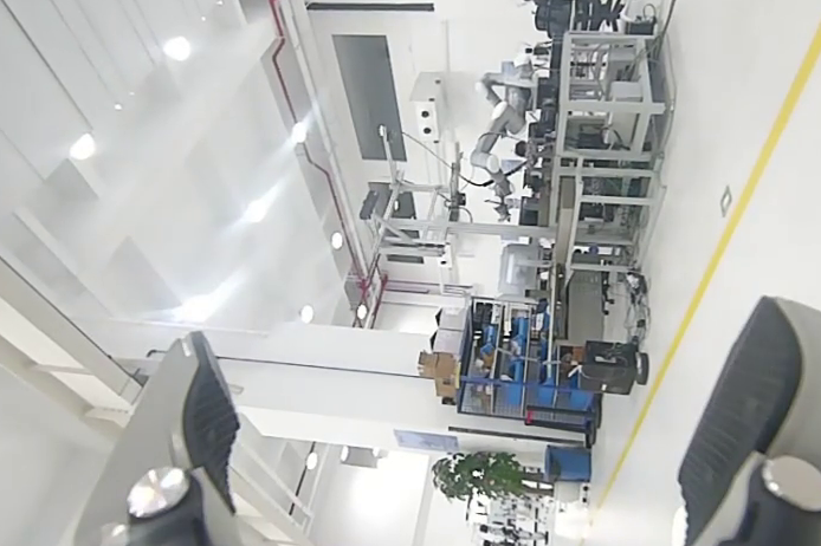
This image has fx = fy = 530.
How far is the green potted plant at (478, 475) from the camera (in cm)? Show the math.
True size ≈ 111.0 cm
Opposite edges: (433, 480), (527, 470)
Size in the image = √((527 - 433)² + (480 - 470)²) = 95 px
Depth = focal length × true size / size in the image = 530 × 111.0 / 95 = 619.3 cm
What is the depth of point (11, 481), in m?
5.164
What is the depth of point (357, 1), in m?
7.923
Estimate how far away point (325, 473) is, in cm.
849.2
